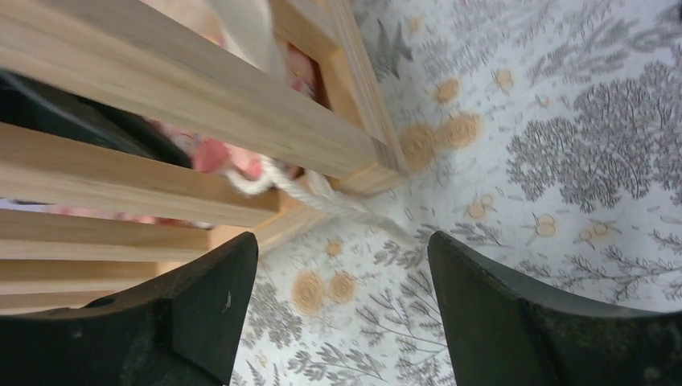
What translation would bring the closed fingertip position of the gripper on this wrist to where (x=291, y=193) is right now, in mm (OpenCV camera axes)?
(-23, -20, 7)

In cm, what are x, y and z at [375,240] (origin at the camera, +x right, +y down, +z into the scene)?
(2.7, 3.9, 31.0)

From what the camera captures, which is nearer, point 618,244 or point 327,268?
point 618,244

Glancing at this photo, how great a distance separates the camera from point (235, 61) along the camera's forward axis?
11.3cm

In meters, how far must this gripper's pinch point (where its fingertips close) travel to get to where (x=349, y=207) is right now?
0.046

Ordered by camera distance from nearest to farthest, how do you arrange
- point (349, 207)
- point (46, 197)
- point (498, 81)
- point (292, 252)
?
point (46, 197), point (349, 207), point (498, 81), point (292, 252)

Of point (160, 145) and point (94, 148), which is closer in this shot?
point (94, 148)

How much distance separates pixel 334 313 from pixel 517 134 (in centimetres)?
21.7

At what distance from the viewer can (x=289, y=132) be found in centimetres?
13.3

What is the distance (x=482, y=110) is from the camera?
0.900ft

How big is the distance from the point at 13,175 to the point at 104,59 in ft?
0.225

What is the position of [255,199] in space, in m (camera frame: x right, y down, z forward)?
(-0.051, 0.001, 0.200)

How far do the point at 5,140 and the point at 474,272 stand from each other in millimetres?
156

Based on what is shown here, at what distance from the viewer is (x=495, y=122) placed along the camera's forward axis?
0.267m

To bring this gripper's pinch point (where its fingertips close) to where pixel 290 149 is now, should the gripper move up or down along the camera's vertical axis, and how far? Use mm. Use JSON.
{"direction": "up", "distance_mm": 38}

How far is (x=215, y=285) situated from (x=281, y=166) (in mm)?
64

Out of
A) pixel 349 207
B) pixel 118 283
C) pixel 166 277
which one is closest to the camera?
pixel 166 277

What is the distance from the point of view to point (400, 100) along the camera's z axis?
321mm

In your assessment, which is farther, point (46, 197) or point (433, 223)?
point (433, 223)

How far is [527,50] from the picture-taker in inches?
10.30

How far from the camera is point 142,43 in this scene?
8.6 centimetres

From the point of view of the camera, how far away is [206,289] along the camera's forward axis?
0.094 m

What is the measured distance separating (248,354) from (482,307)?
34.9cm

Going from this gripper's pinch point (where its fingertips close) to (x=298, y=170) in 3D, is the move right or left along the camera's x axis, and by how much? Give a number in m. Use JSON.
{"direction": "left", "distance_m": 0.021}

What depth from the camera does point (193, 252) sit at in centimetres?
23.7

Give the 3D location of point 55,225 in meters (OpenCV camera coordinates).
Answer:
(-0.146, 0.014, 0.174)

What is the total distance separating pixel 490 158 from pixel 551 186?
0.152 ft
